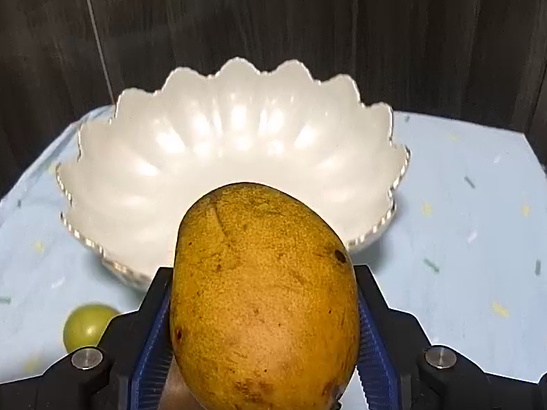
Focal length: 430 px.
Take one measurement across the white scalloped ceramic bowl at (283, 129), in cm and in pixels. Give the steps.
Real size ≈ 27.0 cm
Edge pixels: (66, 196), (391, 135)
Apparent size = sqrt((391 - 66)^2 + (196 - 135)^2) = 331 px
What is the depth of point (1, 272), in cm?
31.7
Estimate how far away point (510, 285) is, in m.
0.28
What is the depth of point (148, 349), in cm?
7.9
